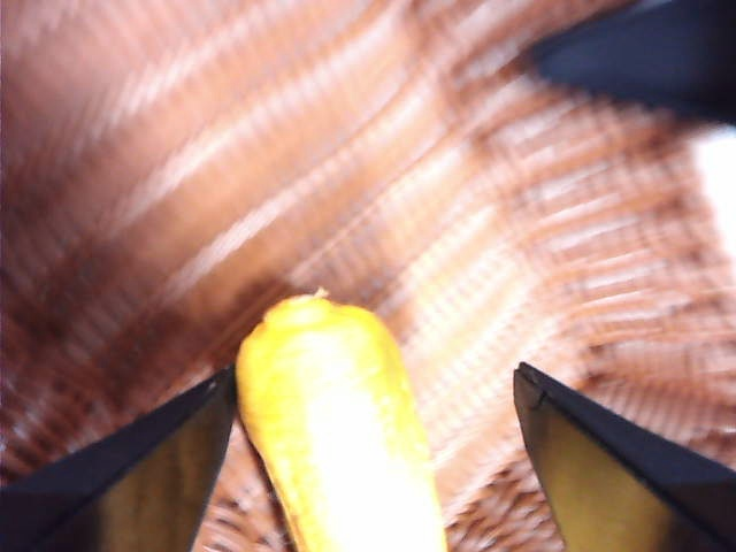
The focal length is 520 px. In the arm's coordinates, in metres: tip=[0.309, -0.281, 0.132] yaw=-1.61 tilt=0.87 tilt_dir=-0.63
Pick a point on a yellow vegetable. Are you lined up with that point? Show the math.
Yellow vegetable: pixel (334, 426)
Spot straight below the gripper: (376, 382)
Gap right in the picture ≈ -0.011 m
Gap up in the picture ≈ -0.011 m
Picture right, in the arm's axes = (cos(yaw), sin(yaw)) = (cos(-1.61), sin(-1.61)) = (-0.039, -0.999)
Picture up, in the arm's axes = (-sin(yaw), cos(yaw)) = (0.999, -0.039)
Move = gap right * picture right + gap up * picture up = -0.011 * (-0.039, -0.999) + (-0.011) * (0.999, -0.039) = (-0.011, 0.011) m
Target = tip + move = (0.309, -0.281) + (-0.011, 0.011) = (0.298, -0.270) m
Distance to move = sqrt((-0.011)^2 + 0.011^2) = 0.016 m
Lined up (within 0.02 m)? 0.016 < 0.02, so yes
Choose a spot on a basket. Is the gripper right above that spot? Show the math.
Basket: pixel (215, 158)
Spot straight below the gripper: (376, 382)
Gap right in the picture ≈ -0.040 m
Gap up in the picture ≈ 0.062 m
Picture right, in the arm's axes = (cos(yaw), sin(yaw)) = (cos(-1.61), sin(-1.61)) = (-0.039, -0.999)
Picture up, in the arm's axes = (-sin(yaw), cos(yaw)) = (0.999, -0.039)
Move = gap right * picture right + gap up * picture up = -0.040 * (-0.039, -0.999) + 0.062 * (0.999, -0.039) = (0.063, 0.038) m
Target = tip + move = (0.309, -0.281) + (0.063, 0.038) = (0.372, -0.243) m
Distance to move = sqrt(0.063^2 + 0.038^2) = 0.074 m
Lined up (within 0.02 m)? 0.074 >= 0.02, so no
